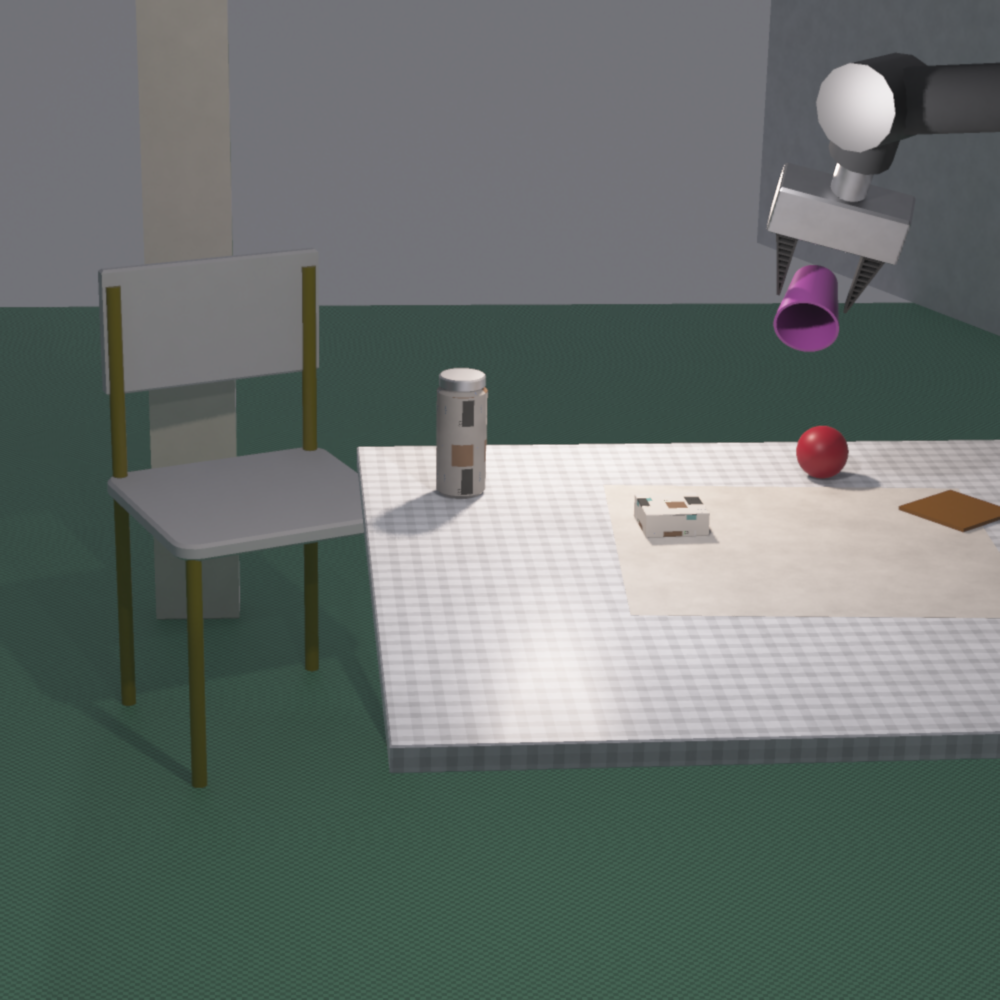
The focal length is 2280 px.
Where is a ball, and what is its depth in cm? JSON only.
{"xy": [822, 452], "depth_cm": 286.8}
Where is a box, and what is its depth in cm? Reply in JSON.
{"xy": [671, 515], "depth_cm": 268.7}
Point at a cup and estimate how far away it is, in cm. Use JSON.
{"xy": [809, 310], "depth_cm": 265.1}
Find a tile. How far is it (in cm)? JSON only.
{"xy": [954, 510], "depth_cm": 278.8}
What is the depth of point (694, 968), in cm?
350.6
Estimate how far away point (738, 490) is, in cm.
285.7
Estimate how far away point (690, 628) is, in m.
2.437
